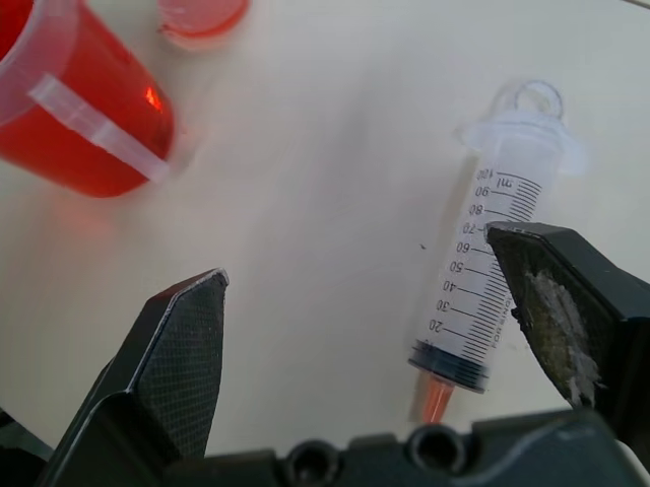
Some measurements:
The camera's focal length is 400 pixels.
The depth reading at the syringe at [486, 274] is 6.4 inches.
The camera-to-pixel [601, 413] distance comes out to 2.5 inches.
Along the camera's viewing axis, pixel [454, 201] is 7.5 inches out.
